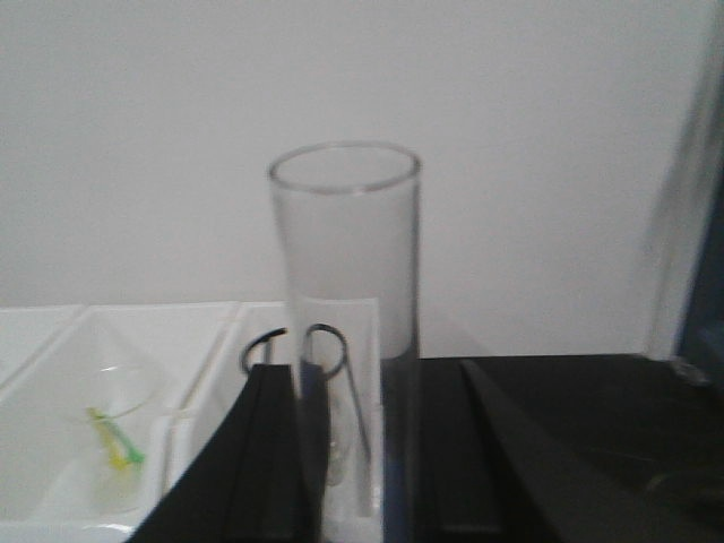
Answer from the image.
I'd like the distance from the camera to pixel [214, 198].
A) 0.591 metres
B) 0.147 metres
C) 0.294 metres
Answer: A
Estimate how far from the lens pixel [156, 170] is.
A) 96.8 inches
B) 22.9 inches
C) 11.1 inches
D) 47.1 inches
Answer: B
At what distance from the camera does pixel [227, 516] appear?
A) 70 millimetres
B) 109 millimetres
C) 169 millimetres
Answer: A
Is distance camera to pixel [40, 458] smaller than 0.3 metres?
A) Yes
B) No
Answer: B
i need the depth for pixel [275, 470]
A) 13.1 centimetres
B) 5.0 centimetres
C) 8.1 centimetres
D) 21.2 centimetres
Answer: C
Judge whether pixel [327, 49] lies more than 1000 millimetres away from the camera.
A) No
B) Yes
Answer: A
